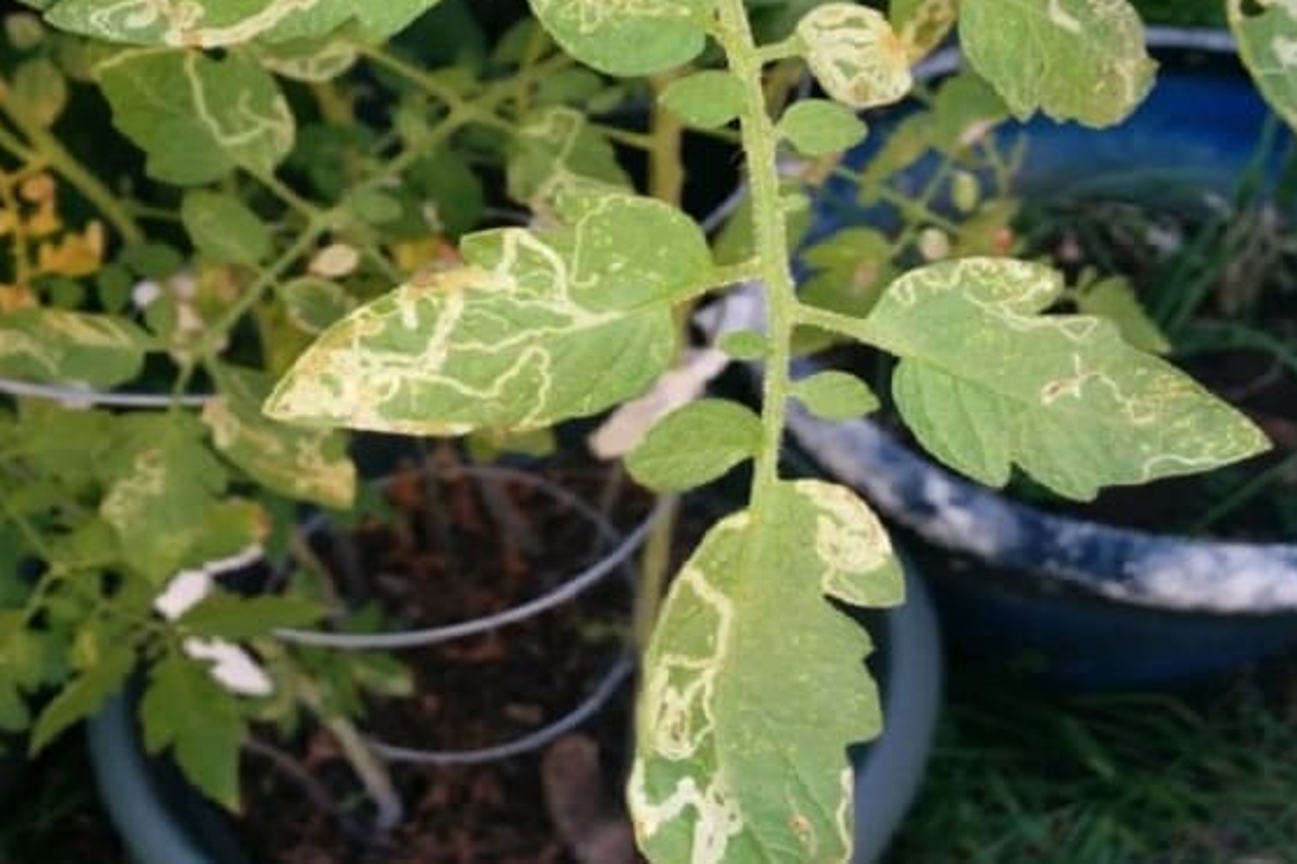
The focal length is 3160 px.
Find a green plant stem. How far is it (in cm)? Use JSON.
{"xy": [755, 147], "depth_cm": 43.2}
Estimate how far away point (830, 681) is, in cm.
41.9
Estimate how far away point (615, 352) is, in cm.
42.3
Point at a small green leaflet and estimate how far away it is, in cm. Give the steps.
Location: (513, 327)
Endpoints: (275, 415), (709, 252)
Size in pixels = sqrt((709 - 275)**2 + (415 - 252)**2) = 464 px
Physical size ~ 6.2 cm
Distance from the camera = focal length * physical size / size in pixels = 3160 * 6.2 / 464 = 42.2 cm
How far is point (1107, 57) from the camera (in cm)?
48.6
